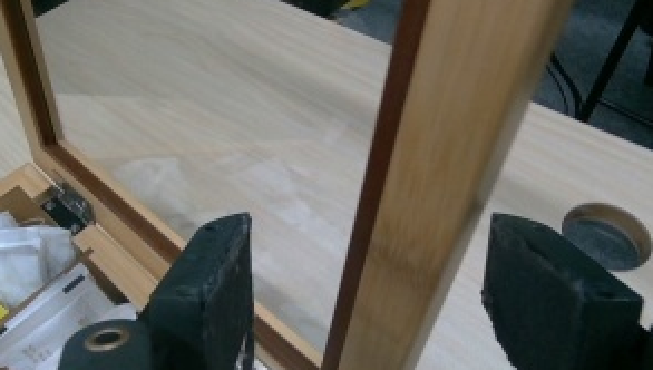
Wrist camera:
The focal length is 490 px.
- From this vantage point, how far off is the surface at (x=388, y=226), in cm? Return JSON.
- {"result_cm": 10.4}
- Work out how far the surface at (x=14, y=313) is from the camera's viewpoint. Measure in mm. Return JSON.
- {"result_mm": 199}
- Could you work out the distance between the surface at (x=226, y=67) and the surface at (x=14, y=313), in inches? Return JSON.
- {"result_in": 10.9}
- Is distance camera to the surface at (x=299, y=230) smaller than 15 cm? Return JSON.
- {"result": false}
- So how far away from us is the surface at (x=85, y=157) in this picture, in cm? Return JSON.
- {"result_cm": 23.6}
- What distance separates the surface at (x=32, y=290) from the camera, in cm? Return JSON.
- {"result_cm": 22.3}
